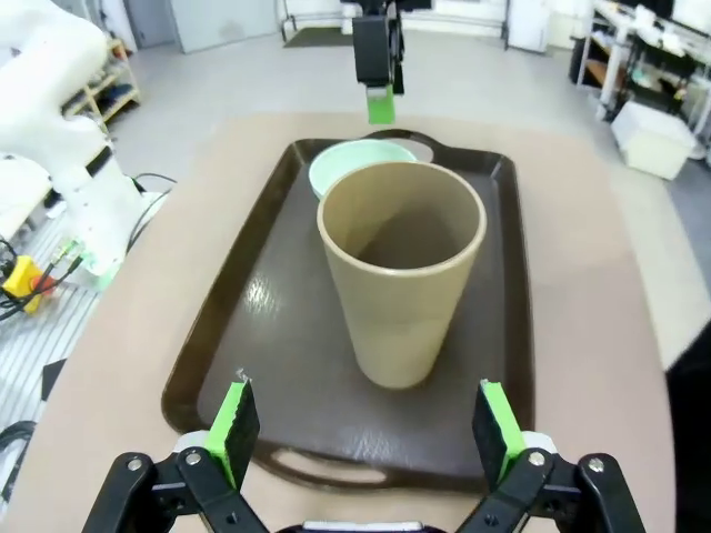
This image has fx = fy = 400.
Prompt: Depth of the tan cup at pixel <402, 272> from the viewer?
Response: About 18.0 cm from the camera.

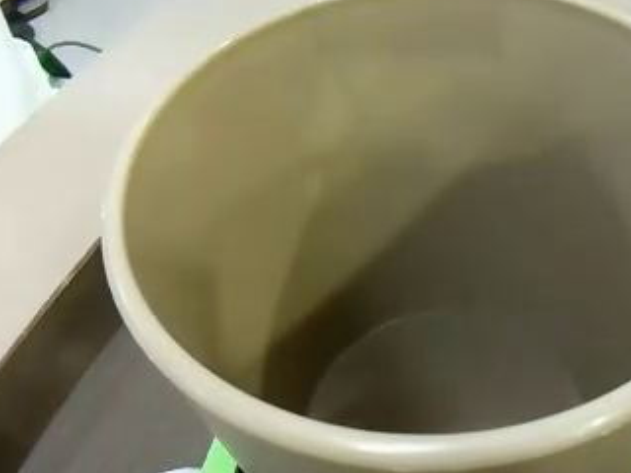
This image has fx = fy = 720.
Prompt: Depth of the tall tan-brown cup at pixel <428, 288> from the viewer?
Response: About 15.6 cm from the camera.

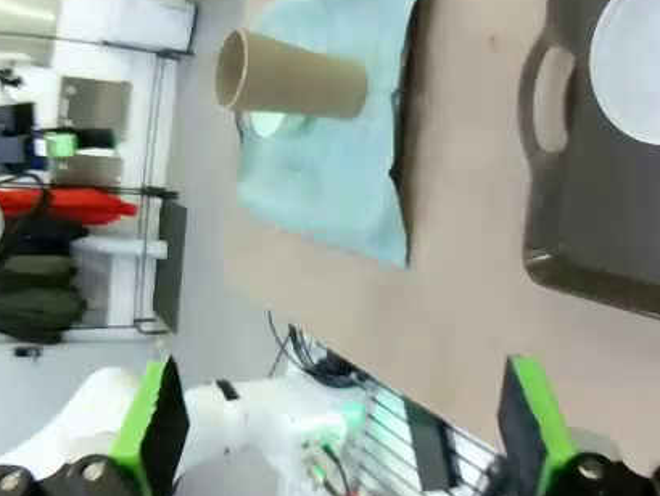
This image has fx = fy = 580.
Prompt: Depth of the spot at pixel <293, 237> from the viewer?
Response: About 79.9 cm from the camera.

